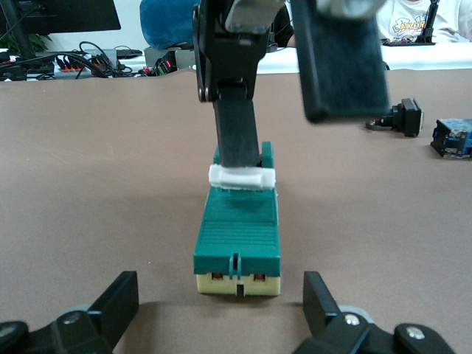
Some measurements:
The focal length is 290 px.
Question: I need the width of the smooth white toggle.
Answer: It measures about 13 mm.

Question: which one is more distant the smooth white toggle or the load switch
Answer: It would be the smooth white toggle.

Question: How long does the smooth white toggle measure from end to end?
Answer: Estimated 42 mm.

